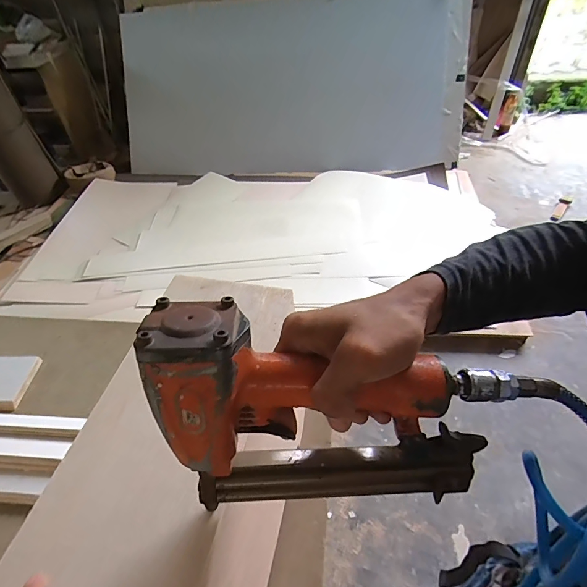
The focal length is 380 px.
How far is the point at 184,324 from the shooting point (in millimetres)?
222

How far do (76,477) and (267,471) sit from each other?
0.181 meters

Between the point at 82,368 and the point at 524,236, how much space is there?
0.857 meters

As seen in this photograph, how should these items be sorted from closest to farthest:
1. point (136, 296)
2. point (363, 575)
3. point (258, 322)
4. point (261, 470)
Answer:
point (261, 470) < point (258, 322) < point (363, 575) < point (136, 296)

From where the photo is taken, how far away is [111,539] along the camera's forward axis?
303mm

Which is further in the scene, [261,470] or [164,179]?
[164,179]

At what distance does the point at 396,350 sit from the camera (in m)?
0.227

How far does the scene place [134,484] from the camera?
33.0cm

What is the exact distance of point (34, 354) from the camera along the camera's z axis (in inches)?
32.39

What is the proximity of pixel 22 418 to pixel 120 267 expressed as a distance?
5.030ft

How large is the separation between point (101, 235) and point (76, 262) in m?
0.299

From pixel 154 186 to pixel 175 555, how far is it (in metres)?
2.526

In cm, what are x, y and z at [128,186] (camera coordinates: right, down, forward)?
(-110.3, -71.4, 252.0)

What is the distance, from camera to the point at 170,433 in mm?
238

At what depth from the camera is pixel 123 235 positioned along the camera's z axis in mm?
2174

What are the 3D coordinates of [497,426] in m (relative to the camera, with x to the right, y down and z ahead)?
(0.766, 0.501, 1.415)

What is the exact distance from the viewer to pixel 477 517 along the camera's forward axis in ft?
3.971

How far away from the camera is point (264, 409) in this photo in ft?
0.840

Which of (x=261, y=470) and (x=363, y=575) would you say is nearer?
(x=261, y=470)

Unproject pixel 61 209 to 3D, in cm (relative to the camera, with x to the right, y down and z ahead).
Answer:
(-151.9, -55.2, 246.3)

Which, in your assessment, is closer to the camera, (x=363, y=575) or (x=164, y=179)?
(x=363, y=575)

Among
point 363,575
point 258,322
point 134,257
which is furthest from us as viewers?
point 134,257

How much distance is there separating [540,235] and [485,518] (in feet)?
4.041
